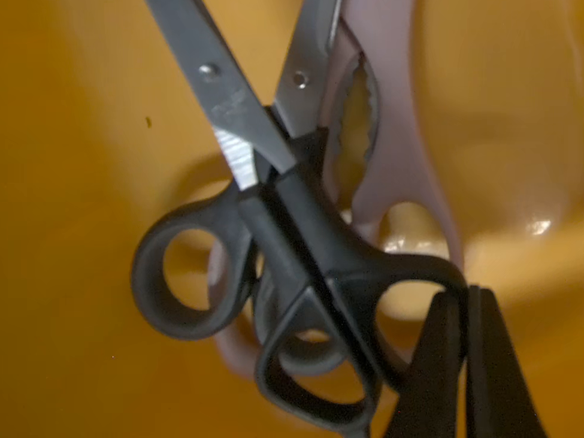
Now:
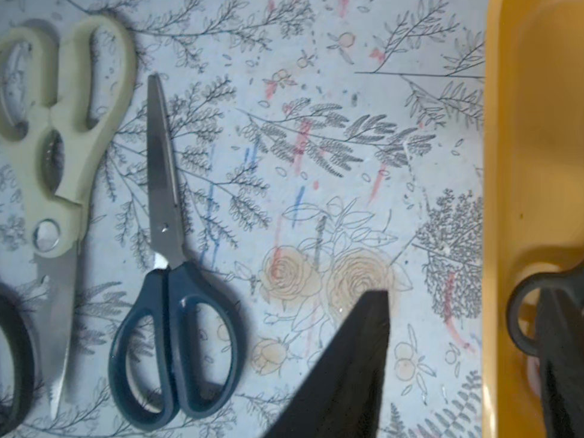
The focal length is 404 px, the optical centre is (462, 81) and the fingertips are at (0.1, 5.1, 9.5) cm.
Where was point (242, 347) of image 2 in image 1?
out of view
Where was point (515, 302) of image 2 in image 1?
[139, 267]
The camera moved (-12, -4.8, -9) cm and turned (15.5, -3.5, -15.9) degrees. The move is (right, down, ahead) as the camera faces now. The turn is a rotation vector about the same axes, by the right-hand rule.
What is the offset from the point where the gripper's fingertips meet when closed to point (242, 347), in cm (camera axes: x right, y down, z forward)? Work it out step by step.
In image 1: out of view, so can't triangulate
Estimated depth ≈ 20.9 cm
Right of the camera ≈ -11.4 cm
Down from the camera ≈ 12.8 cm
Offset = (right, down, depth) − fingertips = (-11.4, 12.8, 20.9) − (0.1, 5.1, 9.5) = (-11.5, 7.7, 11.4) cm
Would closing now pinch that exact spot? no
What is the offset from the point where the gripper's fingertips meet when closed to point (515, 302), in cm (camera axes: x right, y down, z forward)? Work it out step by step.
In image 1: (139, 267)
Lens distortion: small
Without the rotation = (139, 267) rotated by (-15.5, 3.5, 15.9) degrees = (79, 295)
Parallax in x = 79 − 515 = -436 px
Pixels from centre = 79 − 462 = -383 px
Depth = (focal length × move right − pixels from centre × move ahead) ÷ parallax = (404 × (-12) − (-383) × (-9)) ÷ (-436) = (-4848 − 3447) ÷ (-436) = -8295 ÷ (-436) = 19.0 cm
Right of the camera ≈ 2.5 cm
Down from the camera ≈ 9.7 cm
Offset = (right, down, depth) − fingertips = (2.5, 9.7, 19.0) − (0.1, 5.1, 9.5) = (2.4, 4.6, 9.5) cm
Would closing now pinch that exact spot? no
